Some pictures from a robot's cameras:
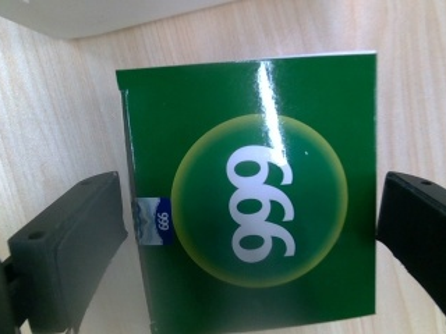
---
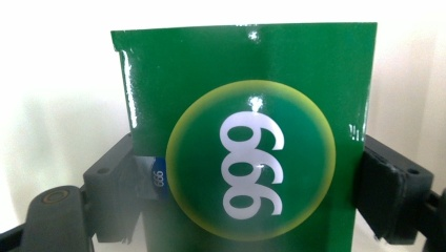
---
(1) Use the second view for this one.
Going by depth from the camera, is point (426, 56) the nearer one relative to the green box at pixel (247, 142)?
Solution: no
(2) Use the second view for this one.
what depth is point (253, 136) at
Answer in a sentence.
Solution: The range from the camera to point (253, 136) is 7.1 cm.
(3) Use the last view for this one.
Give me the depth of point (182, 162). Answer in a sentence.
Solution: Measured from the camera, point (182, 162) is 7.3 cm away.
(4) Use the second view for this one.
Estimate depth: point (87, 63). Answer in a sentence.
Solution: The distance between the lens and point (87, 63) is 20.4 cm.
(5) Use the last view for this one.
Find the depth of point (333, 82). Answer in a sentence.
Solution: Along the camera's viewing axis, point (333, 82) is 6.7 cm out.
